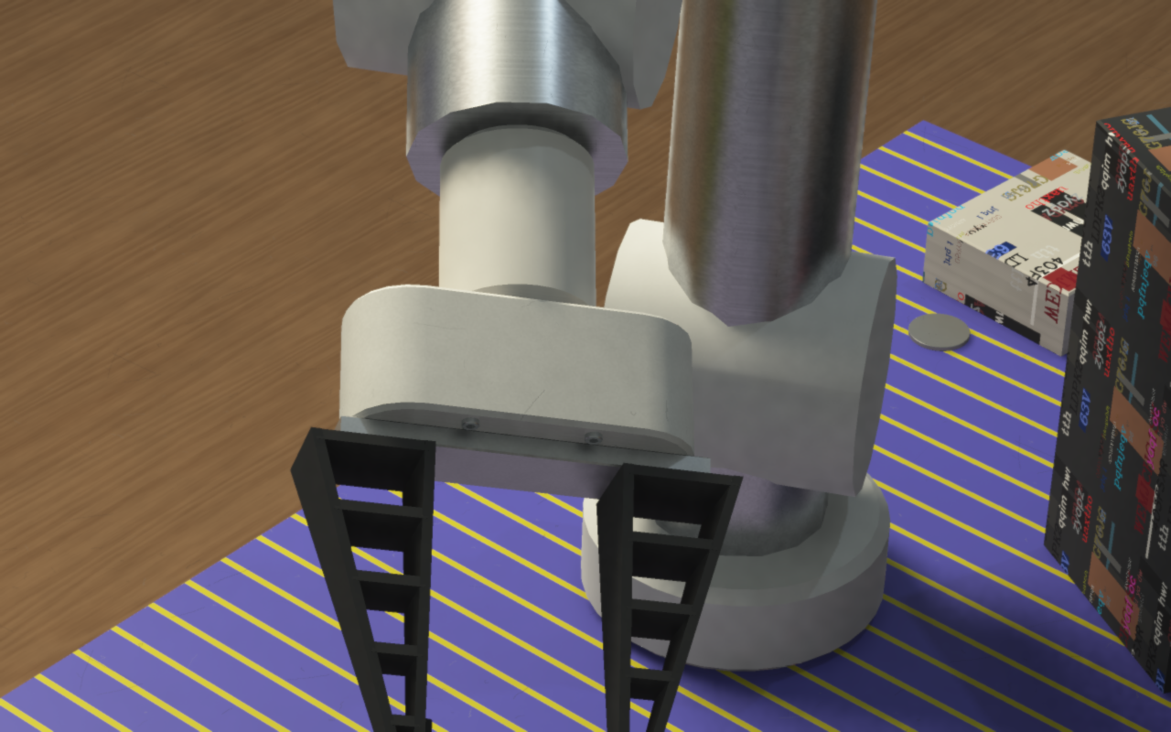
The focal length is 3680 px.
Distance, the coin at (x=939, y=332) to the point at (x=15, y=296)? Around 1.4 m.
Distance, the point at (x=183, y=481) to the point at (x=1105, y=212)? Around 1.4 m.
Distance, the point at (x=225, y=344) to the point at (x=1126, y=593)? Around 1.5 m.
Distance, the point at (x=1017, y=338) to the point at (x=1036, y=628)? Around 0.2 m.
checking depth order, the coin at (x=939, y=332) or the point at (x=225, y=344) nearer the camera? The coin at (x=939, y=332).
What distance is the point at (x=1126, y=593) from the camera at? Around 1.3 m.
